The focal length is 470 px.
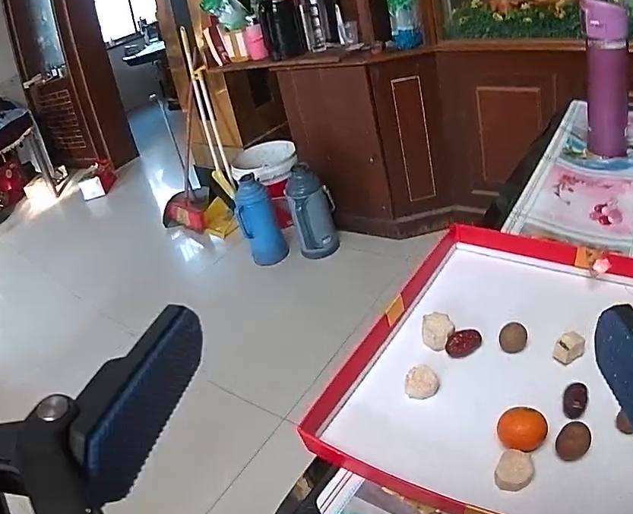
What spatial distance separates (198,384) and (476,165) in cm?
122.4

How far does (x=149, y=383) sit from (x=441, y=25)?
161.0 centimetres

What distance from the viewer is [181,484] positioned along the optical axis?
1.128m

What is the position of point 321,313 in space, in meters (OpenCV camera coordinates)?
(0.015, 0.193, 1.579)

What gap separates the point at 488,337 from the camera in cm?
35.6

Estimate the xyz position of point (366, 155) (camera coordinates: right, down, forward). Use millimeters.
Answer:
(180, -369, 1665)

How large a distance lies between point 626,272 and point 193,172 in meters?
2.387

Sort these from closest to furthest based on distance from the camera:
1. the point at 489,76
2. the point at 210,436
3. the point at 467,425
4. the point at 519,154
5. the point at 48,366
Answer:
the point at 467,425, the point at 210,436, the point at 489,76, the point at 519,154, the point at 48,366

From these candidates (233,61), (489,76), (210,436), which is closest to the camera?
(210,436)

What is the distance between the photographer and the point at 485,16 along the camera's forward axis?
131.3 cm

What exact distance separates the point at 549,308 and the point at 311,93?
4.771 ft

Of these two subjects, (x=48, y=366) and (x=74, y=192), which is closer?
(x=48, y=366)

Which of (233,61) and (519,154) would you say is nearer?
(519,154)

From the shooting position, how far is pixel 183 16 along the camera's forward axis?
1.905 meters

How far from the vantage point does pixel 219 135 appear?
2.168m

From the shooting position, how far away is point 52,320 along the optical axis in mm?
1895

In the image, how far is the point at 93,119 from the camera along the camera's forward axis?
3.247m

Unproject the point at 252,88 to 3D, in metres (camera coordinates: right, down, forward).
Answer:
(-0.320, -0.783, 2.103)

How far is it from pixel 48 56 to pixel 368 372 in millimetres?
4435

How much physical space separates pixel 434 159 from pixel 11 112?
3.206m

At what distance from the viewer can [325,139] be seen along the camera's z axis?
1.738 m

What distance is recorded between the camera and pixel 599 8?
44.6cm

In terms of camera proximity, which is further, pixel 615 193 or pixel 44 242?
pixel 44 242
